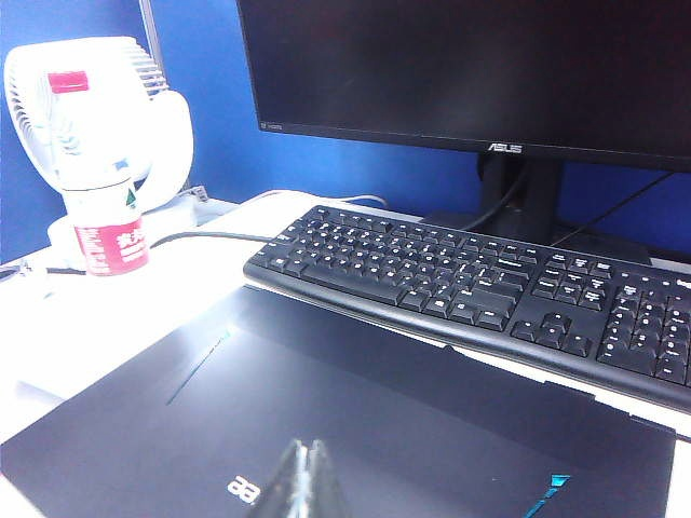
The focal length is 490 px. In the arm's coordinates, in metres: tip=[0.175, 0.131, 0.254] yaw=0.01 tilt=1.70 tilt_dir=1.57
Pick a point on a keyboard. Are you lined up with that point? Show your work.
Keyboard: pixel (600, 321)
Where the gripper would land if lowered vertically: below the image
Gap right in the image ≈ 0.197 m
Gap up in the image ≈ 0.274 m
Image right, in the arm's axes = (cos(yaw), sin(yaw)) = (cos(0.01), sin(0.01)) = (1.000, 0.010)
Image up, in the arm's axes = (-sin(yaw), cos(yaw)) = (-0.010, 1.000)
Move = gap right · image right + gap up · image up = 0.197 · (1.000, 0.010) + 0.274 · (-0.010, 1.000) = (0.194, 0.276) m
New position = tip + move = (0.175, 0.131) + (0.194, 0.276) = (0.369, 0.407) m
Distance to move = √(0.194² + 0.276²) = 0.337 m
Lined up (within 0.02 m)? 0.337 ≥ 0.02, so no
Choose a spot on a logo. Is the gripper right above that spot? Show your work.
Logo: pixel (507, 148)
Where the gripper would land if lowered vertically: below the image
Gap right in the image ≈ 0.141 m
Gap up in the image ≈ 0.376 m
Image right, in the arm's axes = (cos(yaw), sin(yaw)) = (cos(0.01), sin(0.01)) = (1.000, 0.010)
Image up, in the arm's axes = (-sin(yaw), cos(yaw)) = (-0.010, 1.000)
Move = gap right · image right + gap up · image up = 0.141 · (1.000, 0.010) + 0.376 · (-0.010, 1.000) = (0.137, 0.377) m
New position = tip + move = (0.175, 0.131) + (0.137, 0.377) = (0.312, 0.508) m
Distance to move = √(0.137² + 0.377²) = 0.401 m
Lined up (within 0.02 m)? 0.401 ≥ 0.02, so no
